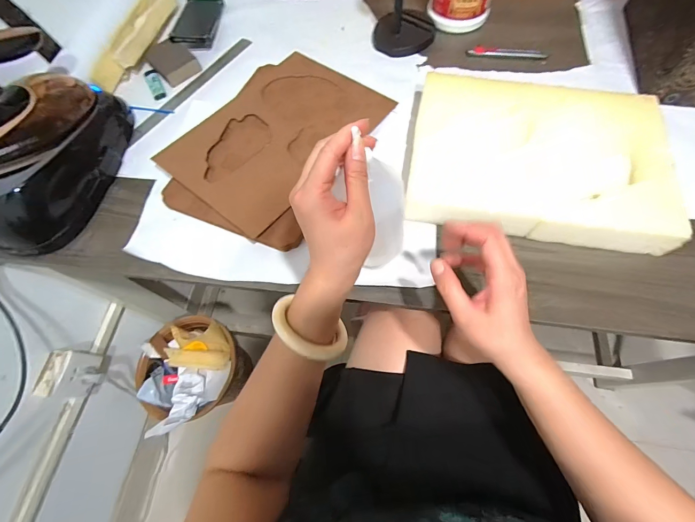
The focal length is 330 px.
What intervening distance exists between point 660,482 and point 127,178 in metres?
0.758

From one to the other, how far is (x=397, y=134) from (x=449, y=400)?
0.410 metres

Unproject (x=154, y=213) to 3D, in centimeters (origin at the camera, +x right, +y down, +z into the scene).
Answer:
(-29.5, -7.2, 49.8)

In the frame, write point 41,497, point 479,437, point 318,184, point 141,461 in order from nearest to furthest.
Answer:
point 318,184 → point 479,437 → point 41,497 → point 141,461

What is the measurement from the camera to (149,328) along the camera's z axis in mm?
868

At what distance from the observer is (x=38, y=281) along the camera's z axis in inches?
23.96

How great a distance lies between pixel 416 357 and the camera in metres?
0.457

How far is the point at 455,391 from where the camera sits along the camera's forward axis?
439 mm

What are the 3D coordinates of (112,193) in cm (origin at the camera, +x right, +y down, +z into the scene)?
(-38.0, -10.8, 52.7)

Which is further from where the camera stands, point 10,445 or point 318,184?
point 10,445

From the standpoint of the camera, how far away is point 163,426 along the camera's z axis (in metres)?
0.739

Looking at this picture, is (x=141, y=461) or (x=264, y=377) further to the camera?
(x=141, y=461)

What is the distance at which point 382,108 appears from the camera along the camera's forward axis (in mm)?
547

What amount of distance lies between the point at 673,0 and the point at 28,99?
0.967 meters

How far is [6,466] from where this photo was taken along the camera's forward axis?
1.862ft

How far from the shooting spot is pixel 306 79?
57.7 centimetres

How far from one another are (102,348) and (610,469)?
920 mm

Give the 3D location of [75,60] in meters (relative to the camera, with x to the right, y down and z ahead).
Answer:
(-0.488, -0.360, 0.585)

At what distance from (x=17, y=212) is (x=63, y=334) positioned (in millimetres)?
336

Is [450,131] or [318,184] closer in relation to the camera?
[318,184]

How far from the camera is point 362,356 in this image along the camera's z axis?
1.620 feet

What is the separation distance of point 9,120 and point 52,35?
0.915 ft

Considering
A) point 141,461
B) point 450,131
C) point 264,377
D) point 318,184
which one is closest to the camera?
point 318,184
